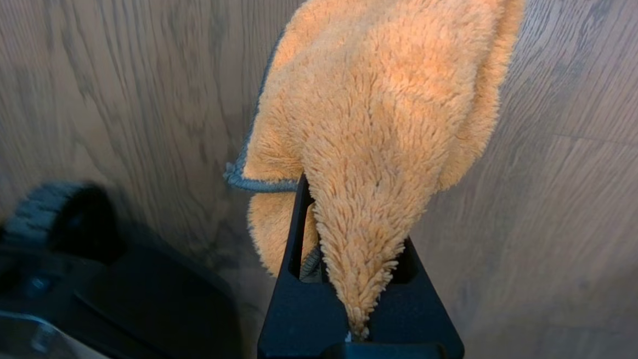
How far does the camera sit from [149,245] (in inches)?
21.76

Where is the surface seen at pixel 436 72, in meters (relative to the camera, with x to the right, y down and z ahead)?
(0.028, -0.026, 0.084)

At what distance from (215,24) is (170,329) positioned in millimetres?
358

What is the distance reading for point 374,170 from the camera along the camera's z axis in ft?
0.258

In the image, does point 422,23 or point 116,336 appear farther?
point 116,336

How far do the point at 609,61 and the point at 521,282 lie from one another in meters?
0.324

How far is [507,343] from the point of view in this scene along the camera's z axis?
595mm

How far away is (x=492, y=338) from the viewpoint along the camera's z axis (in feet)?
1.938

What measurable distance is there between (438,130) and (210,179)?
45.4cm

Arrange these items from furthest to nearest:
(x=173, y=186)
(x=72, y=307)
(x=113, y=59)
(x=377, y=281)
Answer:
(x=173, y=186), (x=113, y=59), (x=72, y=307), (x=377, y=281)

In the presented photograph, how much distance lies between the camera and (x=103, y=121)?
46.6 centimetres

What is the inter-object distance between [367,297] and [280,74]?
81mm

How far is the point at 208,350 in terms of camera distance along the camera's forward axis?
1.396 feet

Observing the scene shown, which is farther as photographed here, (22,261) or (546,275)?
(546,275)

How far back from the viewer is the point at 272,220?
0.131 meters

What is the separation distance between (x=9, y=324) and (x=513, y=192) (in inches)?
22.42

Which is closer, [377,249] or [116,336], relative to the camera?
[377,249]

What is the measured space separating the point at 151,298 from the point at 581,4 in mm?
578

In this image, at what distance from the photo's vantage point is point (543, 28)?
37.8cm

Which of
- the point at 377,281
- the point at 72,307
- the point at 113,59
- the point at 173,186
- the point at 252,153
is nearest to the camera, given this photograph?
the point at 377,281

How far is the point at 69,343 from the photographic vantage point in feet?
0.974

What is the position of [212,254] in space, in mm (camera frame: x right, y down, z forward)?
(-172, 121, 553)

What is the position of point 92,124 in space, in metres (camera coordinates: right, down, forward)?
(-0.311, -0.075, 0.468)
